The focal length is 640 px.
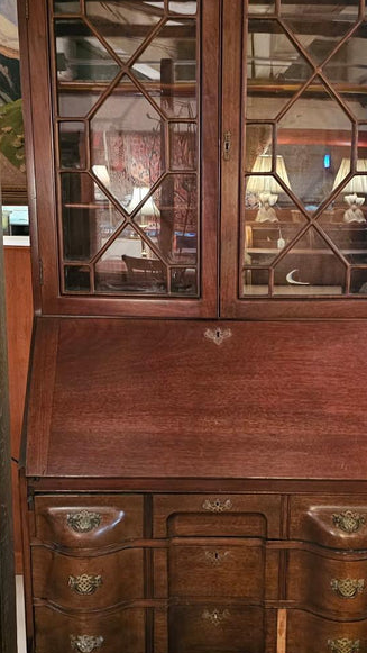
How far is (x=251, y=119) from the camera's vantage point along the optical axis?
5.29 feet

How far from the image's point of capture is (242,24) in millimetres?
1557

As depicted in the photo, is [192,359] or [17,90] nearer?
[192,359]

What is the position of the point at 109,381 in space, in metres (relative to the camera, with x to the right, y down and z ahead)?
(-0.20, 0.15, 1.71)

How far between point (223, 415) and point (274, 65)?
2.96ft

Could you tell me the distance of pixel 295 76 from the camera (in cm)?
161

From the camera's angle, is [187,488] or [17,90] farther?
[17,90]

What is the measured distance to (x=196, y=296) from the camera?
1.69 metres

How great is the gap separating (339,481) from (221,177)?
0.83 metres

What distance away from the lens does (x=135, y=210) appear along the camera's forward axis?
1674 millimetres

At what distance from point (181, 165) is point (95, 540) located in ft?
3.23

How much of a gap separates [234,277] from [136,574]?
2.70 feet

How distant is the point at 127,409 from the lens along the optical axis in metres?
1.68

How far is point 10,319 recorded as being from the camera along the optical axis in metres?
2.73

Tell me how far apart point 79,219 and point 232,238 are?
412mm

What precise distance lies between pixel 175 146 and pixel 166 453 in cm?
79

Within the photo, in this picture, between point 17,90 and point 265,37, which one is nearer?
point 265,37

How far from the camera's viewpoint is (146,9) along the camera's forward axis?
63.1 inches

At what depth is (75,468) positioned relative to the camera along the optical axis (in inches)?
65.0

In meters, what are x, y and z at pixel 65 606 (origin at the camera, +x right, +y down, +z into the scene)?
(-0.30, 0.72, 1.67)

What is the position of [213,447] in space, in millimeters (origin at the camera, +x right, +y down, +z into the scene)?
(79, 314, 1647)
